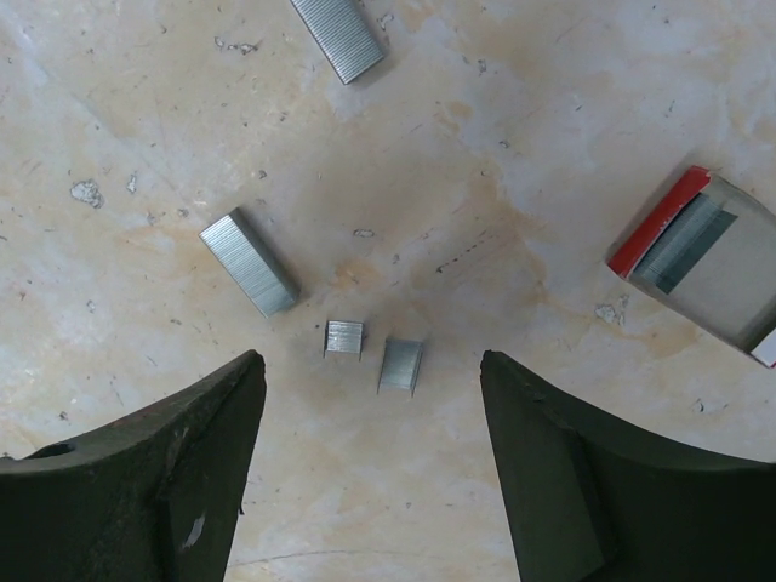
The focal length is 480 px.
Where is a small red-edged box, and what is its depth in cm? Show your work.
Pixel: (701, 254)
Opposite edges: (689, 318), (759, 203)
Apparent span = √((759 − 689)² + (318 − 203)²) = 135 px
Real span ≈ 4.0 cm
Depth = focal length × real span / apparent span = 480 × 4.0 / 135 = 14.2 cm
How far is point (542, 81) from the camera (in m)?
0.130
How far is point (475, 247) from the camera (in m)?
0.151
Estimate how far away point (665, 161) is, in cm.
13.9
